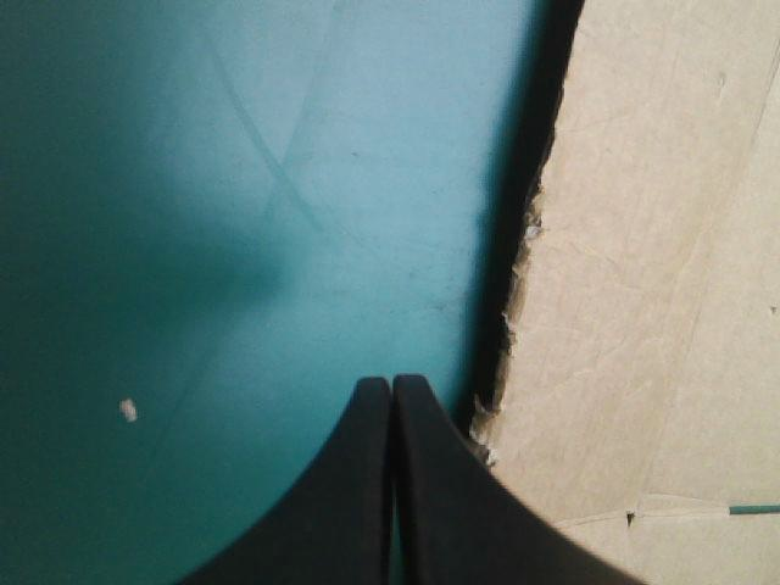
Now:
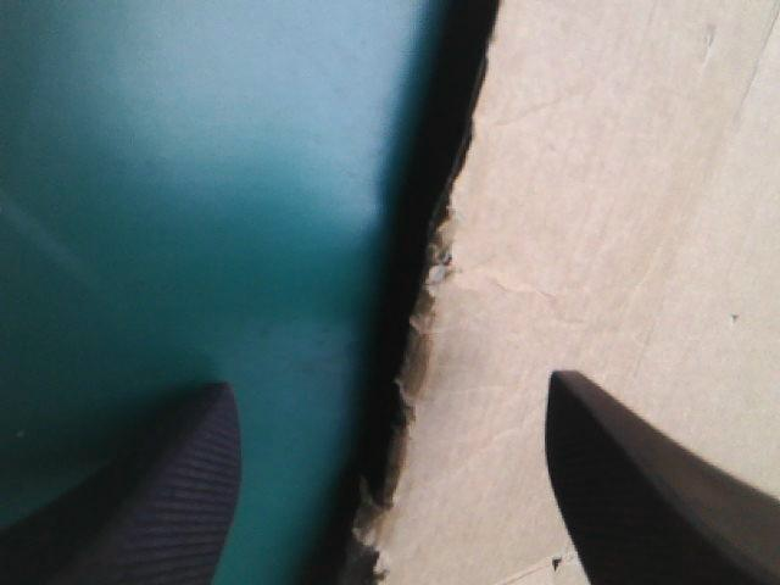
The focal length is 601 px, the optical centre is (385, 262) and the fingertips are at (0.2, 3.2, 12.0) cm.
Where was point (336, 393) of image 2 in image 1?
[458, 325]
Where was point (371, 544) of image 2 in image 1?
[483, 443]
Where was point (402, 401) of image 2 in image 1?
[507, 329]
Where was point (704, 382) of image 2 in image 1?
[752, 366]
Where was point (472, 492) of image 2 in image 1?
[558, 417]
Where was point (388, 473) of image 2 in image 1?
[496, 386]
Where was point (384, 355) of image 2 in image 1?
[490, 305]
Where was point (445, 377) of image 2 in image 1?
[537, 313]
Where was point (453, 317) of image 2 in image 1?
[543, 267]
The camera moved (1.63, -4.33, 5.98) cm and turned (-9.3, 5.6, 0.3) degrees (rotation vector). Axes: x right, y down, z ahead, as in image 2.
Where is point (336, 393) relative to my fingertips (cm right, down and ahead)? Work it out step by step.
Same point in image 1: (458, 325)
Lens distortion: small
Without the rotation = (458, 325) rotated by (9.3, -5.6, -0.3) degrees = (399, 227)
Shift in y = 227 − 393 = -166 px
Pixels from centre = 227 − 262 = -35 px
Depth = (focal length × move down − pixels from centre × move ahead) ÷ shift = (601 × (-4.33) − (-35) × 5.98) ÷ (-166) = (-2602.33 − (-209.3)) ÷ (-166) = -2393.03 ÷ (-166) = 14.4 cm
Right of the camera = (x − centre x) × depth ÷ focal length = (336 − 385) × 14.4 ÷ 601 = -1.2 cm
Down from the camera = (y − centre y) × depth ÷ focal length = (393 − 262) × 14.4 ÷ 601 = 3.1 cm
From the fingertips = (right, down, depth) − fingertips = (-1.2, 3.1, 14.4) − (0.2, 3.2, 12.0) = (-1.4, -0.1, 2.4) cm
Would closing now pinch that exact spot? no
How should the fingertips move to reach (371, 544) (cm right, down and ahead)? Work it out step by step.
Same point in image 1: (483, 443)
Lens distortion: small
Without the rotation = (483, 443) rotated by (9.3, -5.6, -0.3) degrees = (422, 339)
Shift in y = 339 − 544 = -205 px
Pixels from centre = 339 − 262 = 77 px
Depth = (focal length × move down − pixels from centre × move ahead) ÷ shift = (601 × (-4.33) − 77 × 5.98) ÷ (-205) = (-2602.33 − 460.46) ÷ (-205) = -3062.79 ÷ (-205) = 14.9 cm
Right of the camera = (x − centre x) × depth ÷ focal length = (371 − 385) × 14.9 ÷ 601 = -0.3 cm
Down from the camera = (y − centre y) × depth ÷ focal length = (544 − 262) × 14.9 ÷ 601 = 7.0 cm
From the fingertips = (right, down, depth) − fingertips = (-0.3, 7.0, 14.9) − (0.2, 3.2, 12.0) = (-0.5, 3.8, 2.9) cm
Would closing now pinch that exact spot? no
